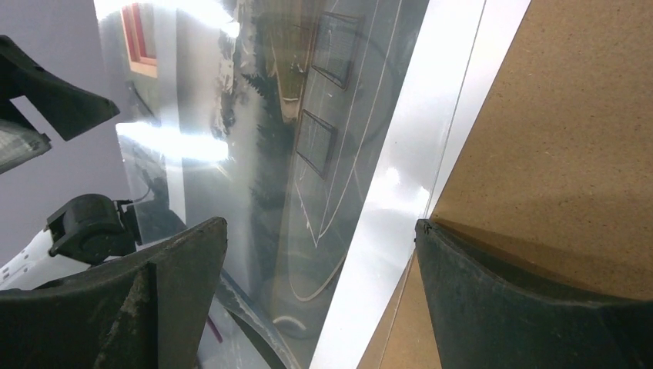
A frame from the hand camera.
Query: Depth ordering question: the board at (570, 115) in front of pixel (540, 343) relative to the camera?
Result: Nope
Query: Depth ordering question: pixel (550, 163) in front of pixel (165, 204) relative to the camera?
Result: Yep
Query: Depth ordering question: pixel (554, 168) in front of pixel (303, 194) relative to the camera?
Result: Yep
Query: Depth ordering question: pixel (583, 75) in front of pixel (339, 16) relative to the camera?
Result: Yep
